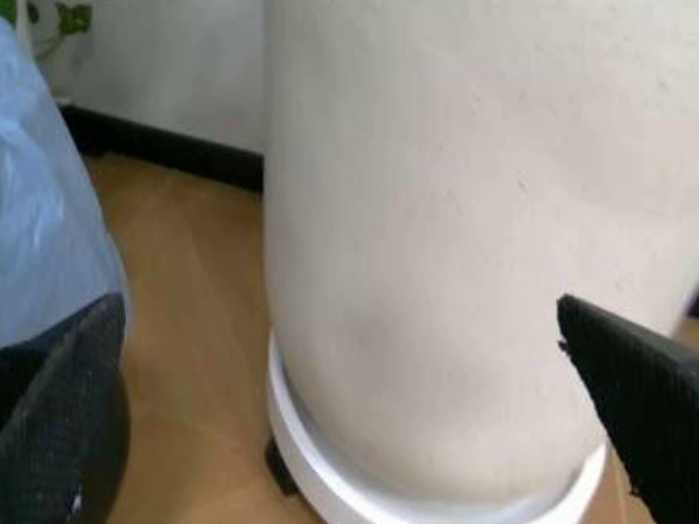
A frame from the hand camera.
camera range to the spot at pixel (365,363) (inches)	16.1
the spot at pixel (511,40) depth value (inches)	10.8
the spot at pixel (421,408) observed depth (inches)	15.9
